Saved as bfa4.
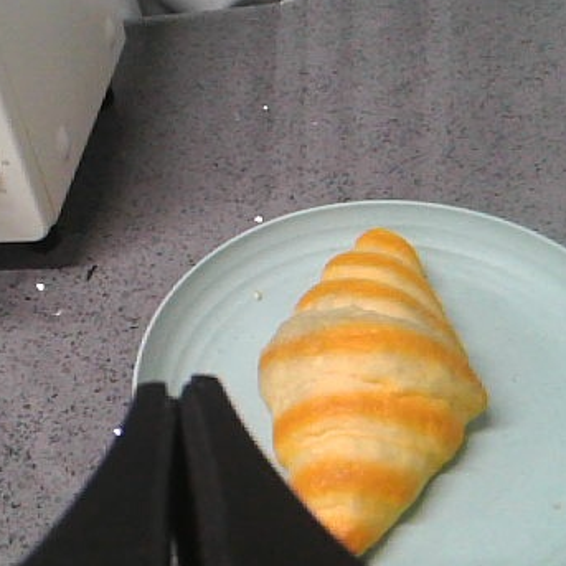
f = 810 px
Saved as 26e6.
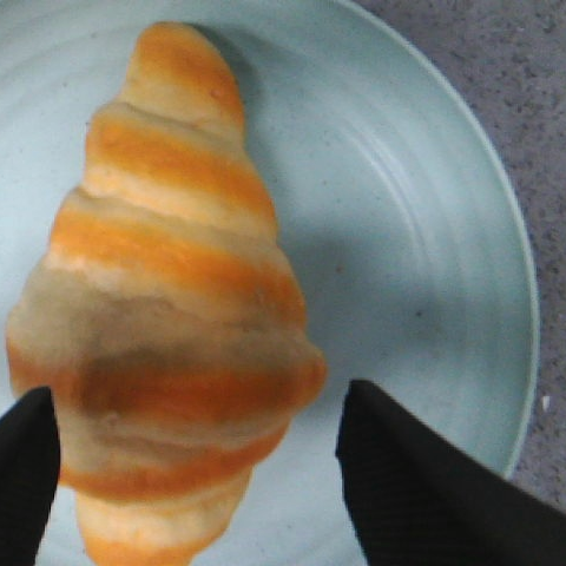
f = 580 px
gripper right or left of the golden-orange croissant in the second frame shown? right
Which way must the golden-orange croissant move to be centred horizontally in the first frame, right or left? left
